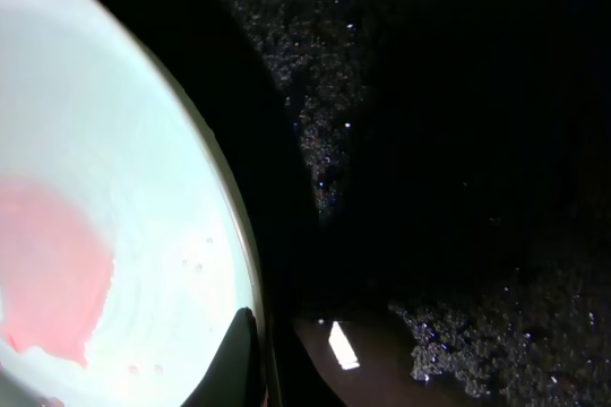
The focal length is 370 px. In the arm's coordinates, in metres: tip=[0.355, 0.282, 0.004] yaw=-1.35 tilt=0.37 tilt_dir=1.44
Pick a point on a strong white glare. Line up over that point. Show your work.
Strong white glare: pixel (341, 346)
Going straight down, the gripper lands at: (260, 319)
Gap right in the picture: about 0.021 m
Gap up in the picture: about -0.005 m
Picture right, in the arm's axes = (cos(yaw), sin(yaw)) = (cos(-1.35), sin(-1.35)) = (0.219, -0.976)
Picture up, in the arm's axes = (-sin(yaw), cos(yaw)) = (0.976, 0.219)
Move = gap right * picture right + gap up * picture up = 0.021 * (0.219, -0.976) + (-0.005) * (0.976, 0.219) = (0.000, -0.022) m
New position = tip + move = (0.355, 0.282) + (0.000, -0.022) = (0.355, 0.260) m
Distance to move = sqrt(0.000^2 + (-0.022)^2) = 0.022 m
Lined up to begin with (within 0.02 m)? 0.022 >= 0.02, so no
